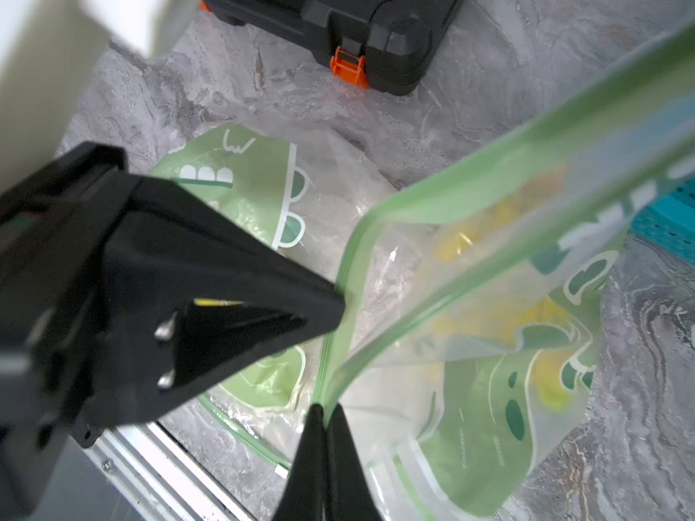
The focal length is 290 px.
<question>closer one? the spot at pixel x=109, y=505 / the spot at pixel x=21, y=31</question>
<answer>spot at pixel x=21, y=31</answer>
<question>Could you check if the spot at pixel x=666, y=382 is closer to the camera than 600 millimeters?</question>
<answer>Yes.</answer>
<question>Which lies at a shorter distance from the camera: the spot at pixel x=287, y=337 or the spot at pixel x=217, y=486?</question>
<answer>spot at pixel x=287, y=337</answer>
